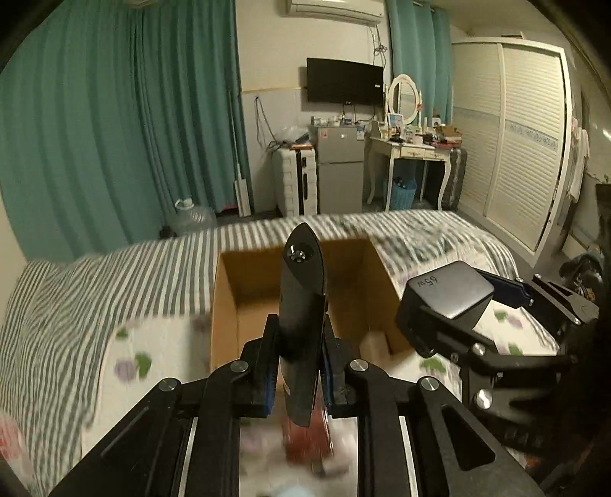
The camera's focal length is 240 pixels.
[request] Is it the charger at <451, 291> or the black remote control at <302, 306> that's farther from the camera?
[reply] the charger
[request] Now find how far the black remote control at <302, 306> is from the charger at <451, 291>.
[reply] about 10.1 centimetres
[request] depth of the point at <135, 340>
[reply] about 30.5 centimetres
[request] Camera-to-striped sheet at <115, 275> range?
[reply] about 42.1 centimetres
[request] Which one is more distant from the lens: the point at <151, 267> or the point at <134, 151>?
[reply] the point at <134, 151>
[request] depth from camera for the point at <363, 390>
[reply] about 6.8 centimetres
